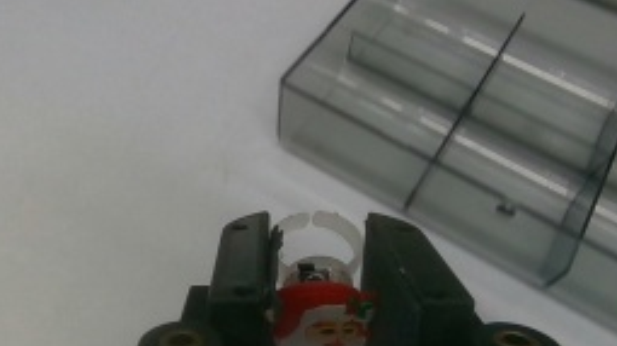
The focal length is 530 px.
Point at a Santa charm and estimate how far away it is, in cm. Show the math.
Location: (320, 320)
Edge pixels: (280, 286), (358, 291)
Size in the image = sqrt((358 - 280)^2 + (291 - 286)^2) = 78 px
True size ≈ 1.3 cm
Distance from the camera = focal length * true size / size in the image = 530 * 1.3 / 78 = 8.8 cm
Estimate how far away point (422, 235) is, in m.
0.094
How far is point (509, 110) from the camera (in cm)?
24.5
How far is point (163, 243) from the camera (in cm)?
21.0
